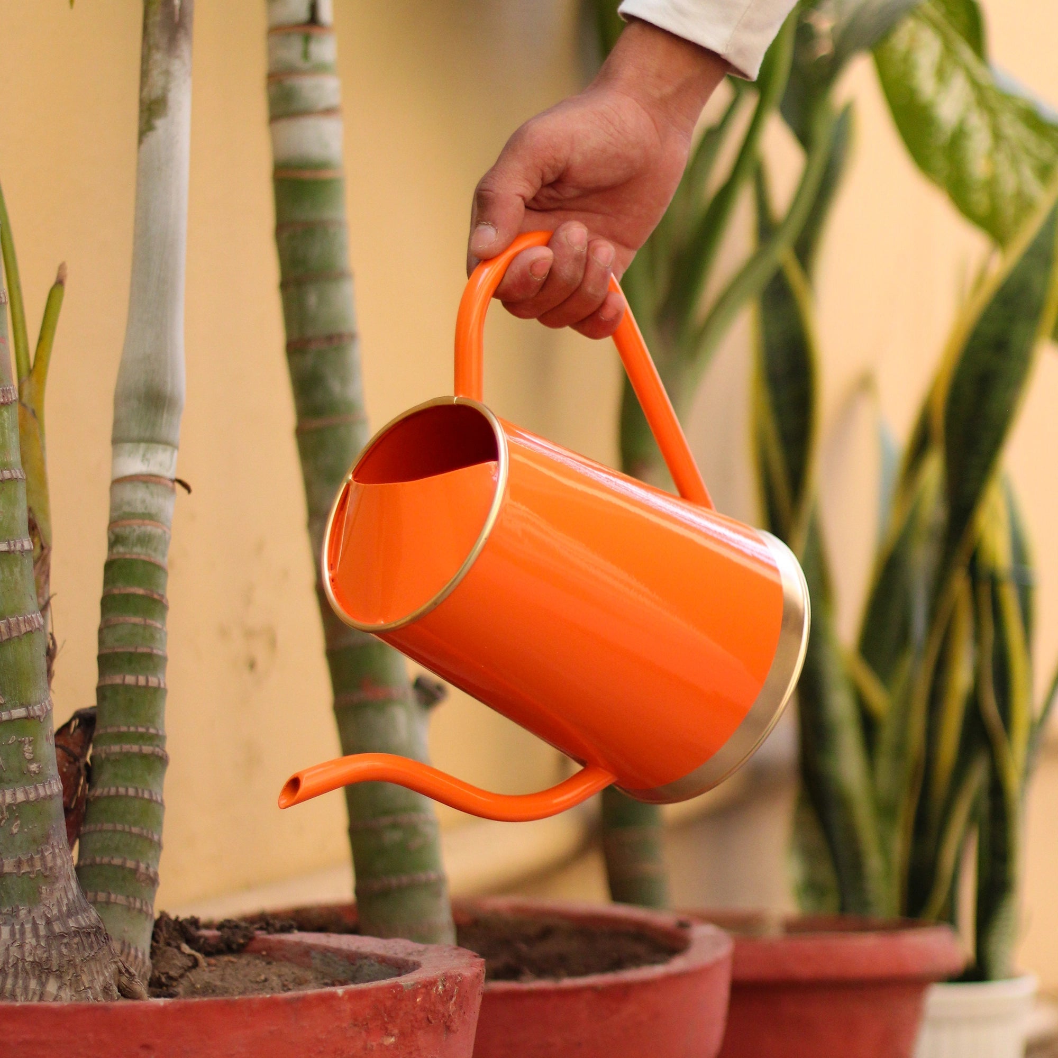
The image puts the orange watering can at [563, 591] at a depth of 85 centimeters.
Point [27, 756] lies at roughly 85 centimeters from the camera.
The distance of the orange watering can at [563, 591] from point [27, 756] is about 25 centimeters.
